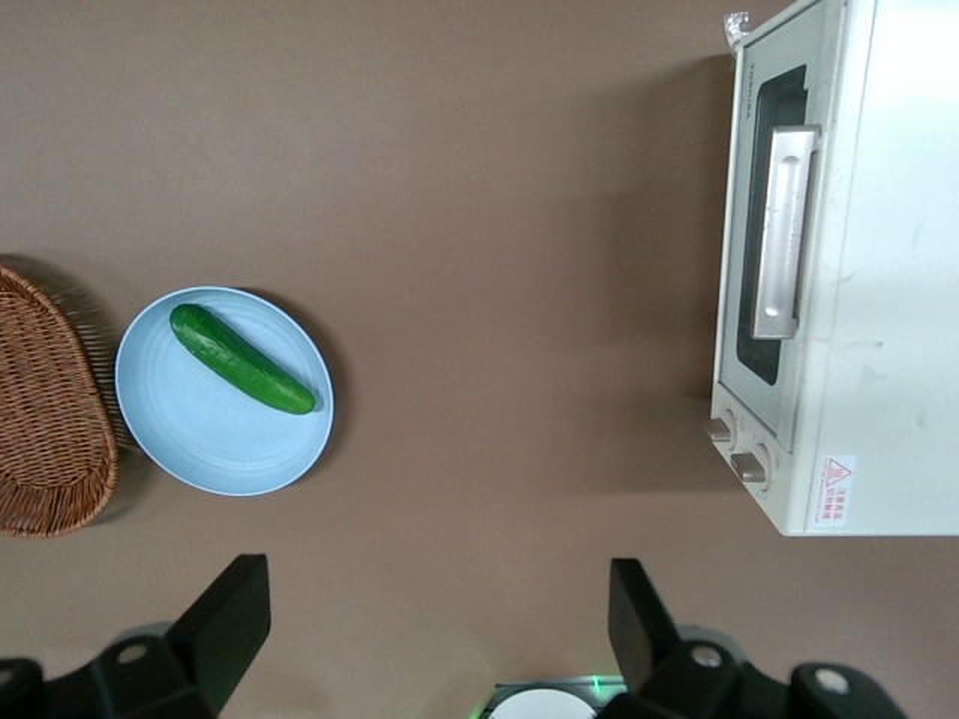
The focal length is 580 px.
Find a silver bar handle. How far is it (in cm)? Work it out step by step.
Pixel: (794, 143)
Edge pixels: (772, 338), (796, 127)
Apparent size = √((796 − 772)² + (338 − 127)²) = 212 px
Actual size ≈ 13.1 cm
Depth = focal length × actual size ÷ apparent size = 580 × 13.1 ÷ 212 = 35.8 cm
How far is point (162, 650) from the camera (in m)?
0.096
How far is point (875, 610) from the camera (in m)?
0.653
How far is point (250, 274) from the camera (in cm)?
57.3
